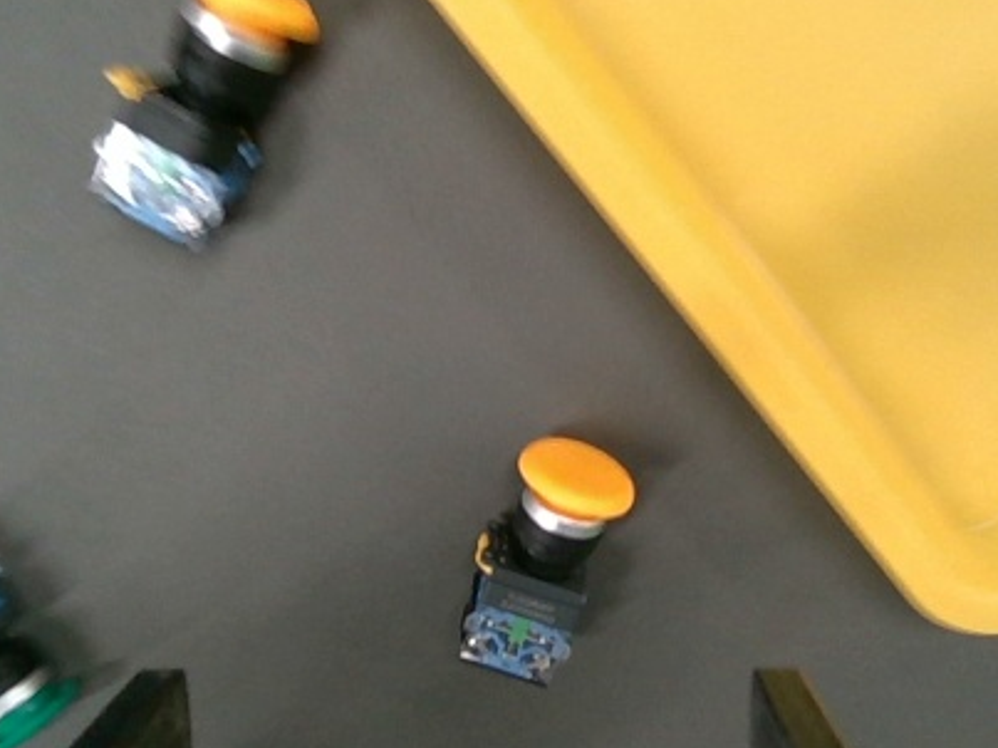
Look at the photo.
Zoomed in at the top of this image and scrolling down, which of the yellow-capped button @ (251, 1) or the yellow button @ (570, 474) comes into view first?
the yellow-capped button
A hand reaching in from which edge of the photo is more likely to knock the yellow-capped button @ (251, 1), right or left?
left
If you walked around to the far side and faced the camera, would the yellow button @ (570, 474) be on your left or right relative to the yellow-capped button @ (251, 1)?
left
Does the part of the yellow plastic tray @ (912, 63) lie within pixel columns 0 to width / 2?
no
